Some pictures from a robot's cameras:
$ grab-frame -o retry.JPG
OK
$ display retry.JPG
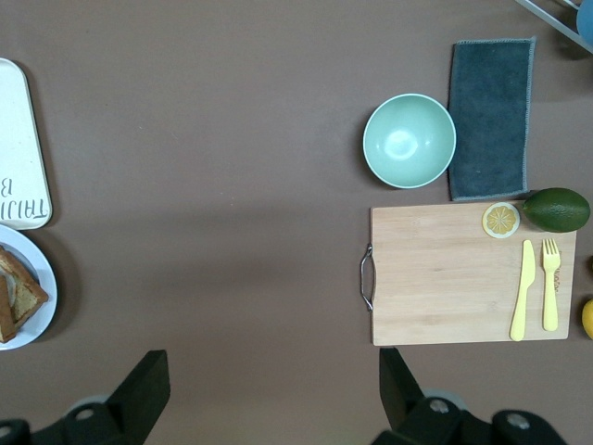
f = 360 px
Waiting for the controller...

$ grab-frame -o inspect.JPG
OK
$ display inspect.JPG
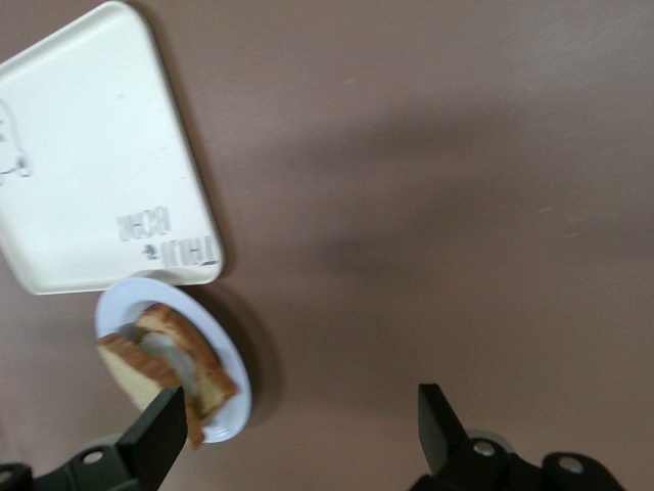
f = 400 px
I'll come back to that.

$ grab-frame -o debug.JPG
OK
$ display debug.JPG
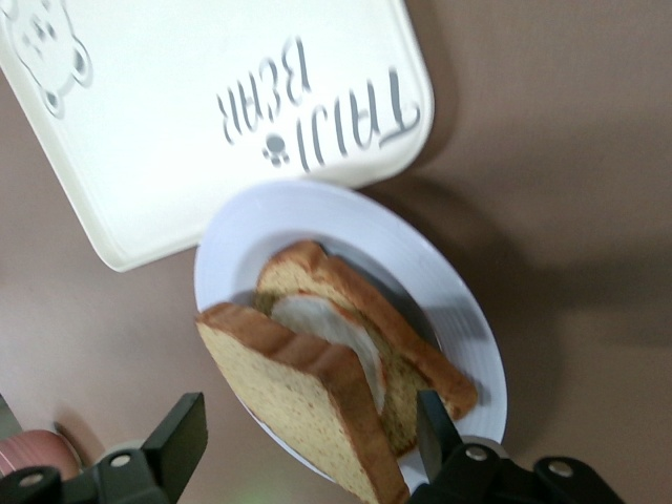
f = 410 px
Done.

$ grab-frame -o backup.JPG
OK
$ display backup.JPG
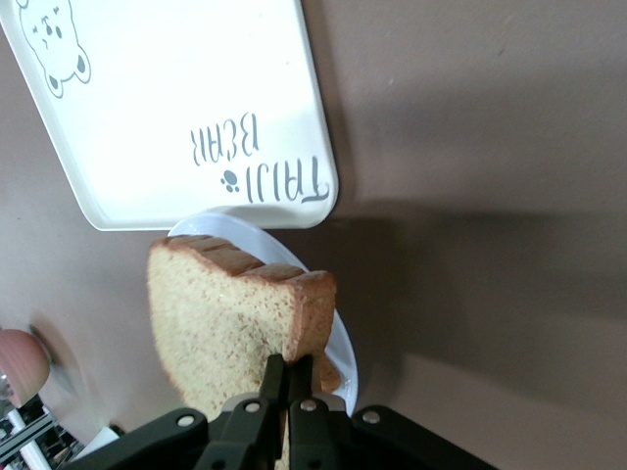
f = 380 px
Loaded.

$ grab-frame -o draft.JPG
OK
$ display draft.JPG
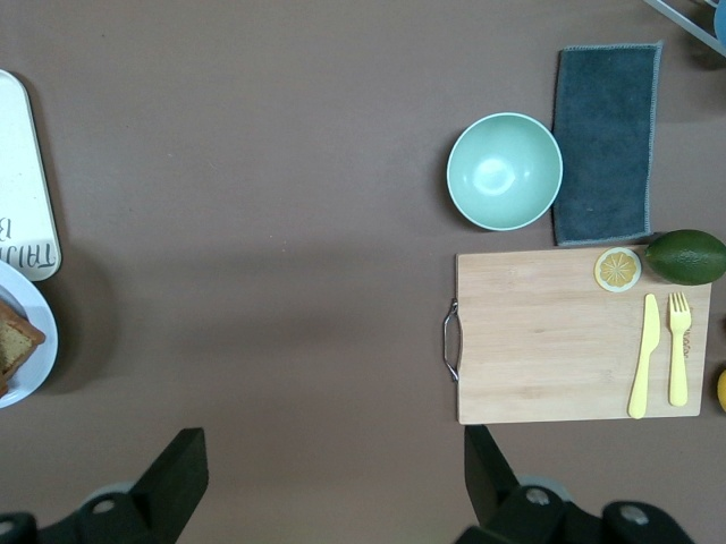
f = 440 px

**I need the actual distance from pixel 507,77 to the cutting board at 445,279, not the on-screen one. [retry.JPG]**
32.7 cm

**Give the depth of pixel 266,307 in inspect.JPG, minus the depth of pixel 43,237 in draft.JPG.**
-17.2 cm

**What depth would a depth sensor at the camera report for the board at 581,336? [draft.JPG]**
57.8 cm

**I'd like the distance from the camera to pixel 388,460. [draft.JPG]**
62.4 cm

